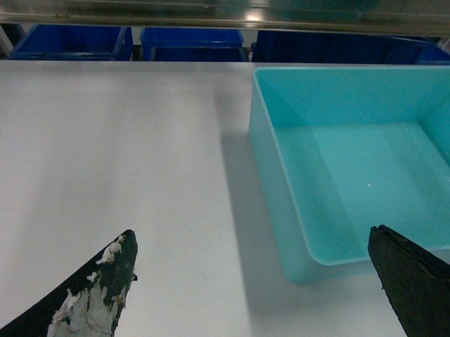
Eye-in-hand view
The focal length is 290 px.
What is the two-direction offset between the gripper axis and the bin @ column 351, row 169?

Right: 160 mm, down: 123 mm

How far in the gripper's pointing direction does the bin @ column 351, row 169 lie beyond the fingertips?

266 mm

